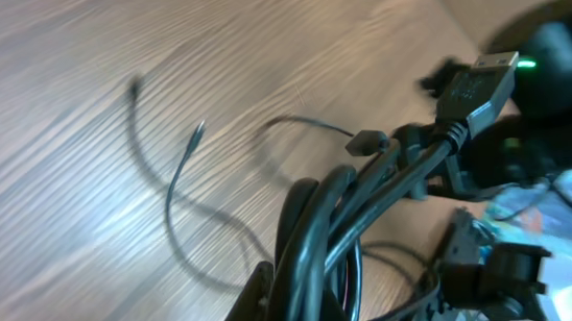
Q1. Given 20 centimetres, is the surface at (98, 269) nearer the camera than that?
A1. no

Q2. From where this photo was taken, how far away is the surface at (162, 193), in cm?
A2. 38.9 centimetres

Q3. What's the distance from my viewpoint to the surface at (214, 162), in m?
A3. 0.428 metres

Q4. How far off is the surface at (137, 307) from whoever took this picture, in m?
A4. 0.347 metres

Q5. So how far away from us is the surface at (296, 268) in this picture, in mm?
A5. 69 millimetres

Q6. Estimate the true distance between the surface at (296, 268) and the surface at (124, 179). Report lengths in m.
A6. 0.355 metres

